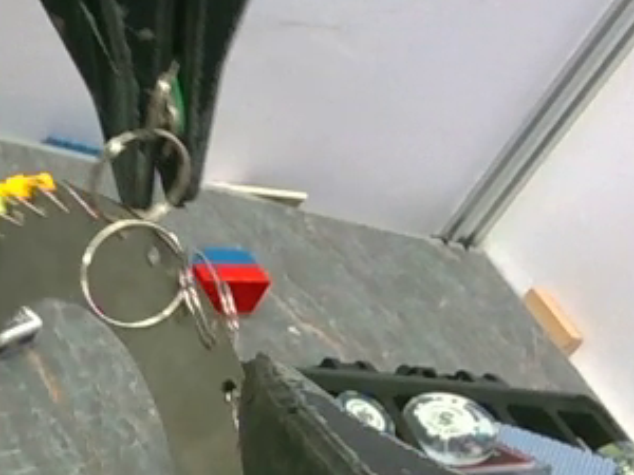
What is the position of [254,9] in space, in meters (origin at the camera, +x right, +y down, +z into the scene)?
(-0.059, -0.206, 0.842)

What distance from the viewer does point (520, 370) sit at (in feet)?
2.826

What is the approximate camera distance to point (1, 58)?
2.518 ft

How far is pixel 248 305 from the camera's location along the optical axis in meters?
0.703

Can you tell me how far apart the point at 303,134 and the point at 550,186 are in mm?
268

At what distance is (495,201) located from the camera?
1071 mm

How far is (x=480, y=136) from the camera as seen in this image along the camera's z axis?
3.392 ft

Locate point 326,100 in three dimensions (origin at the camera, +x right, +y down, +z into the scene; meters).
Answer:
(0.004, -0.135, 0.934)

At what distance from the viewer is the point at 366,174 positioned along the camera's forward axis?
1013mm

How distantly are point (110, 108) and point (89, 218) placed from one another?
0.026m

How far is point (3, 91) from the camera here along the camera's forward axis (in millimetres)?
789

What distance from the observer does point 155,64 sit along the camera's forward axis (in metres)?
0.181

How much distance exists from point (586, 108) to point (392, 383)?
50.4 centimetres

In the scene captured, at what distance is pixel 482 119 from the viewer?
1021 mm

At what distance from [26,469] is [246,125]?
0.510 m

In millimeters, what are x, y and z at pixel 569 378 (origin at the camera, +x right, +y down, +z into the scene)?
(217, 128, 899)

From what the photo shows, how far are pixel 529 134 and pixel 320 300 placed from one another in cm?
36.8
